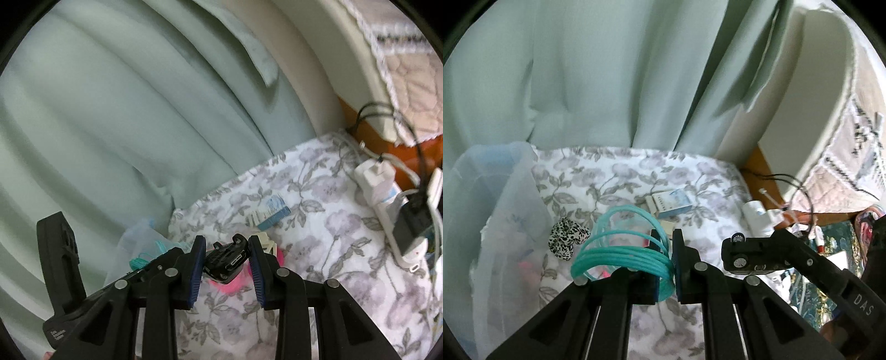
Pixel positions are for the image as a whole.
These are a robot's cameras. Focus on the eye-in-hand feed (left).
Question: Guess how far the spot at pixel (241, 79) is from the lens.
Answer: 26.4 centimetres

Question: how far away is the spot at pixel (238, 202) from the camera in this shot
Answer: 43.3 centimetres

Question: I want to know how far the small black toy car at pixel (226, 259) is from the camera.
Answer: 11.3 centimetres

